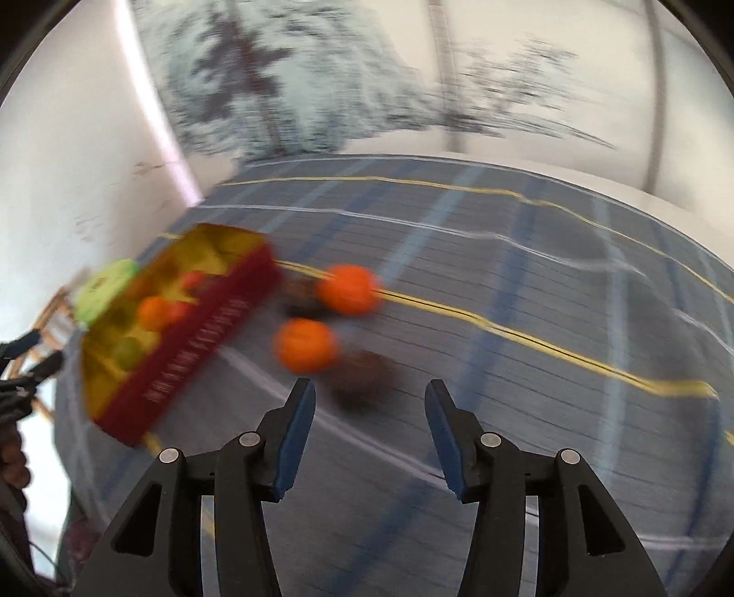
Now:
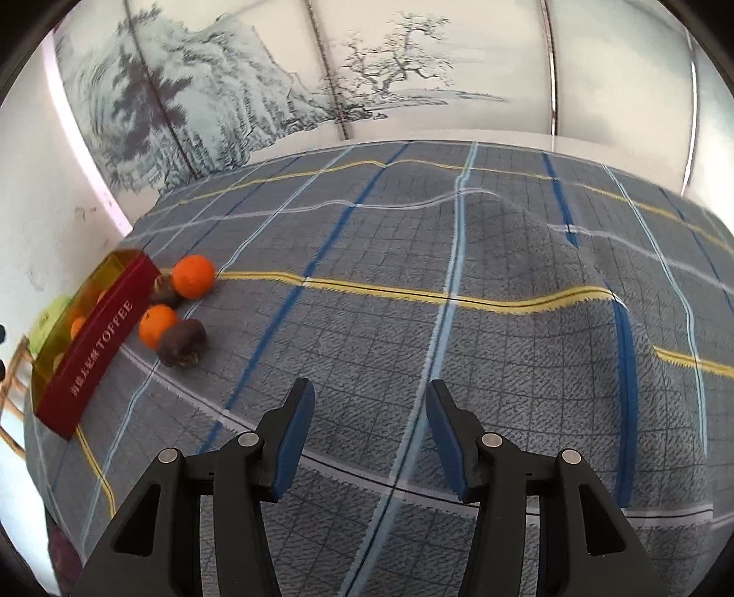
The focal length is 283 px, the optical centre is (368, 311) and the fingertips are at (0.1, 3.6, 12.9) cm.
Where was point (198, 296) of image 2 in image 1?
[357, 315]
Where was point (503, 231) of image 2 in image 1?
[650, 315]
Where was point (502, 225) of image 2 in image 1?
[651, 309]
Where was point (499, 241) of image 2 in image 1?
[645, 322]
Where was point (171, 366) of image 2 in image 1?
[342, 407]
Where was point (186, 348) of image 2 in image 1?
[372, 390]
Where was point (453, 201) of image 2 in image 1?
[611, 272]
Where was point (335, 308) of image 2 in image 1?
[534, 367]
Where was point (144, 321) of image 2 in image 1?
[289, 337]
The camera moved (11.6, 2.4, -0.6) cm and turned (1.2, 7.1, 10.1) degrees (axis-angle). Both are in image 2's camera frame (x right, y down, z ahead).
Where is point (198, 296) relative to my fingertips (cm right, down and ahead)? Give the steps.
In image 1: (357, 315)
Lens distortion: too large to triangulate
Estimated depth ≈ 21.6 cm
Right of the camera ≈ -14.9 cm
Down from the camera ≈ -1.3 cm
Offset = (right, down, depth) − fingertips = (-14.9, -1.3, 21.6) − (0.1, 3.6, 12.9) = (-15.0, -4.9, 8.7) cm
Would closing now pinch that exact spot? no
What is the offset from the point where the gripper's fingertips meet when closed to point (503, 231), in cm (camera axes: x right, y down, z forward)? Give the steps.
In image 1: (650, 315)
Lens distortion: too large to triangulate
Estimated depth ≈ 17.3 cm
Right of the camera ≈ 9.2 cm
Down from the camera ≈ -5.5 cm
Offset = (right, down, depth) − fingertips = (9.2, -5.5, 17.3) − (0.1, 3.6, 12.9) = (9.1, -9.1, 4.4) cm
Would closing now pinch that exact spot? no
